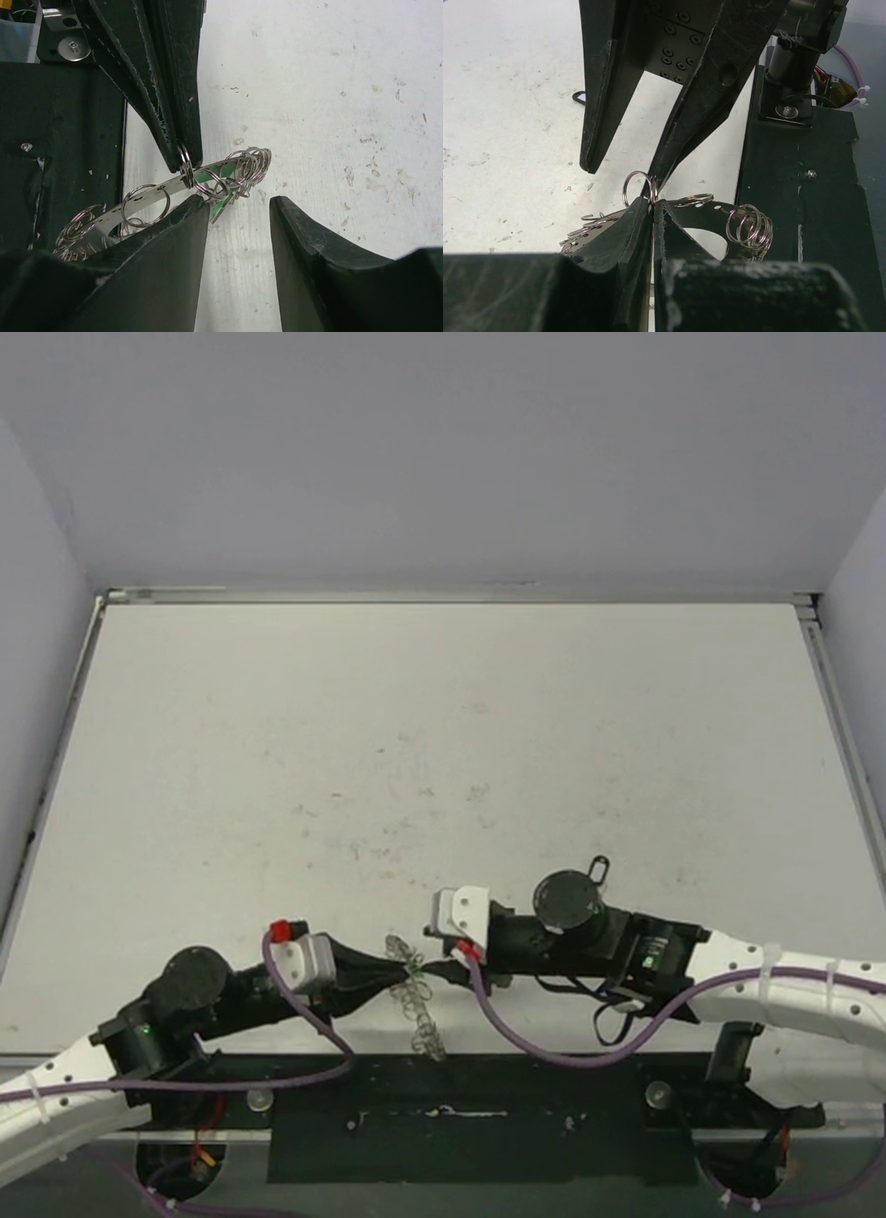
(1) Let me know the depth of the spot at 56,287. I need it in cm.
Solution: 3.8
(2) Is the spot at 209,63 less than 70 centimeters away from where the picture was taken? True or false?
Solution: True.
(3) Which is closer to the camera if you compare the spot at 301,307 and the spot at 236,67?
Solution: spot at 301,307
